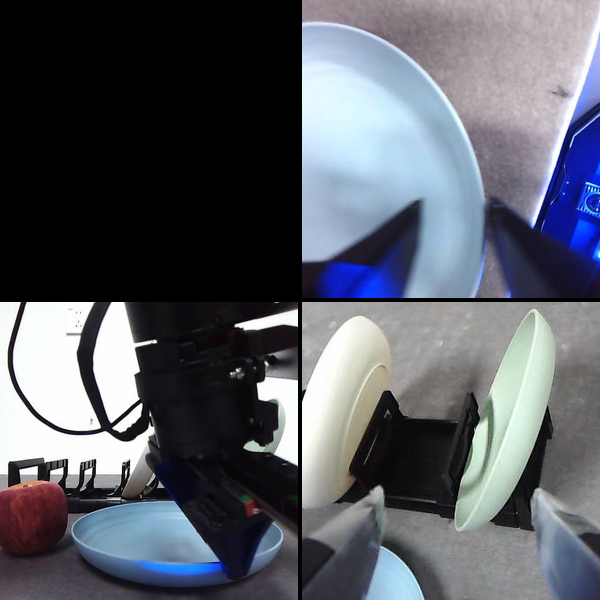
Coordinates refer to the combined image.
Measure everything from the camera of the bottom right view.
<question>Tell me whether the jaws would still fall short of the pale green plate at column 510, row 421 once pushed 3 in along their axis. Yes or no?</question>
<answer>Yes</answer>
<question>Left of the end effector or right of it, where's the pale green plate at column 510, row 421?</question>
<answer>Right</answer>
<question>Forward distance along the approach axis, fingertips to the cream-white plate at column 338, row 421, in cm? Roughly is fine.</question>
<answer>19 cm</answer>
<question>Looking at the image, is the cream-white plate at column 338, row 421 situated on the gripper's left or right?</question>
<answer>Left</answer>
